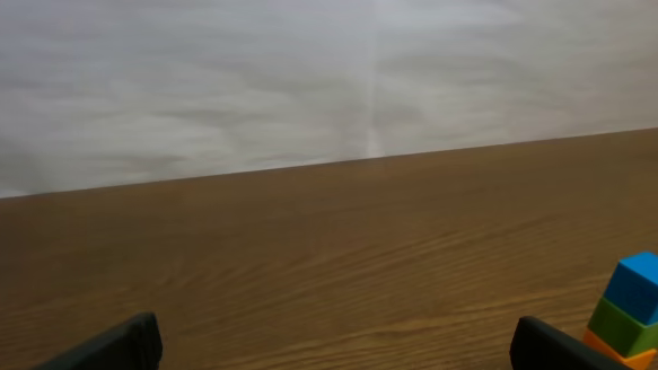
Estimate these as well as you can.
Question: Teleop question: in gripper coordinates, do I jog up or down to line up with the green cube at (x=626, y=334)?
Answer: The gripper should go down.

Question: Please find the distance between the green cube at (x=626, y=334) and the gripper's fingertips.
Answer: Approximately 9.6in.

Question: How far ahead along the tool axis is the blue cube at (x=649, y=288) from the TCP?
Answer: The blue cube at (x=649, y=288): 4.9in.

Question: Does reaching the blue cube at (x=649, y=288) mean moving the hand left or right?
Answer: Right, I think.

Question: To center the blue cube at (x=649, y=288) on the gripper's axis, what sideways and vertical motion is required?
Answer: Move the gripper 7.6in to the right and 3.0in down.

